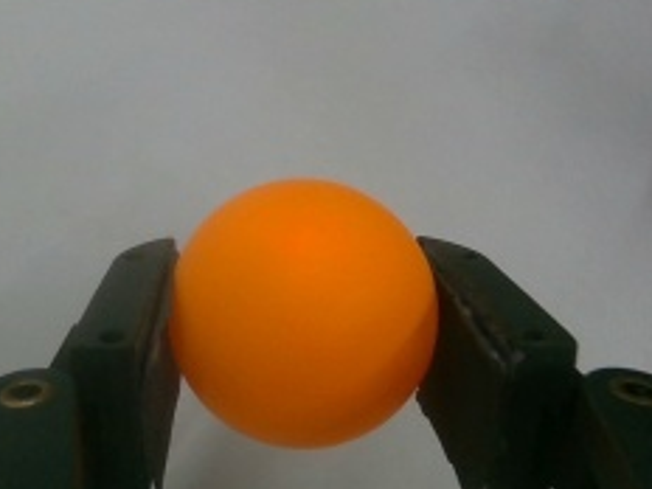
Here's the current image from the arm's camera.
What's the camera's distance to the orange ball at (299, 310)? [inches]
2.6

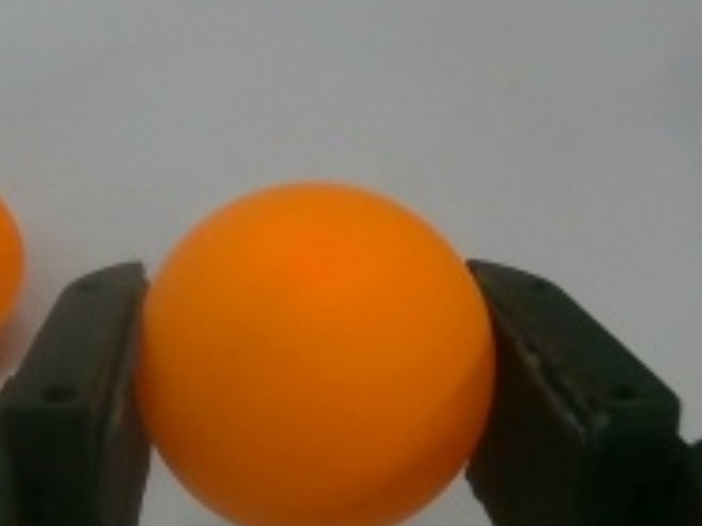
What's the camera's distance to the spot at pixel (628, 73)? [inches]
12.8

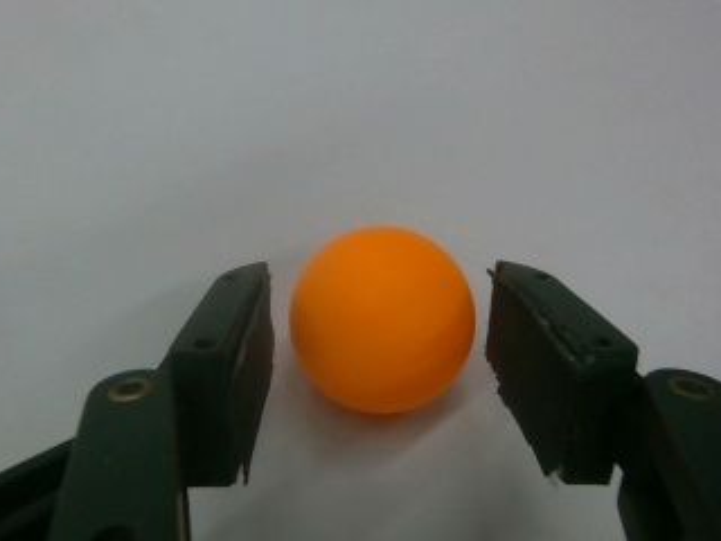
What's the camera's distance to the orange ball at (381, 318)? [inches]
3.6

